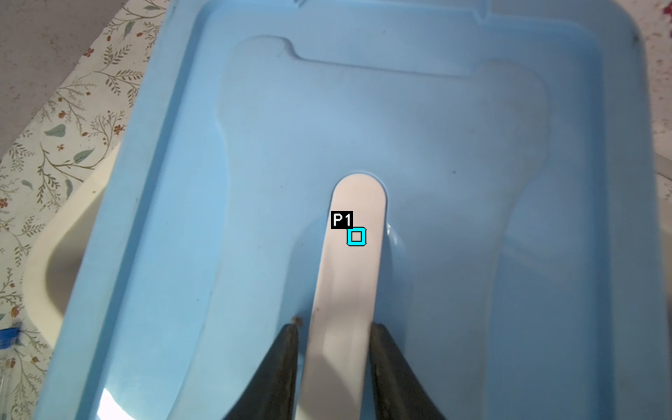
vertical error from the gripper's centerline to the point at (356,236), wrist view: 32 mm up.
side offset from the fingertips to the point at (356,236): 11 mm right.
